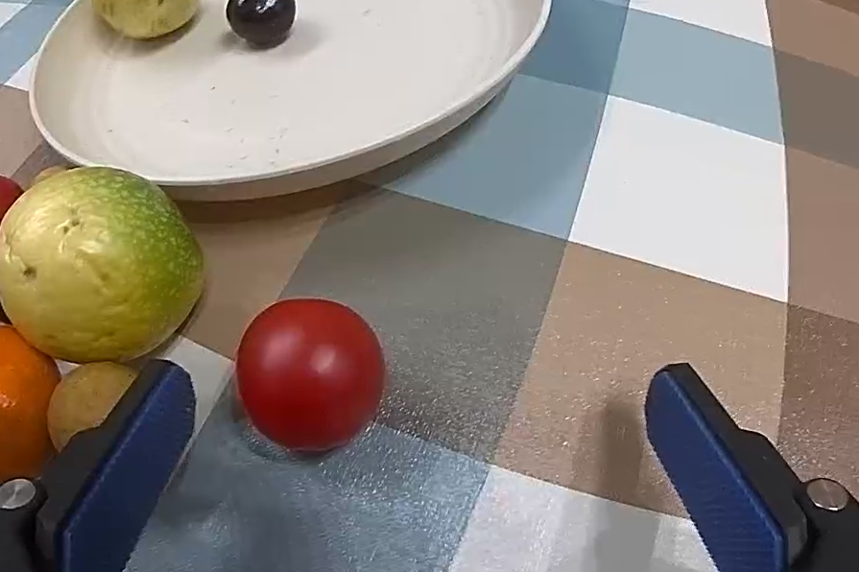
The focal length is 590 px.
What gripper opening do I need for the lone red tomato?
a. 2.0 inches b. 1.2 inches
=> b
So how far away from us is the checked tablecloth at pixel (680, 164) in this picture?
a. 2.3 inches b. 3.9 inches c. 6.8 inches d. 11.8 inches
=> c
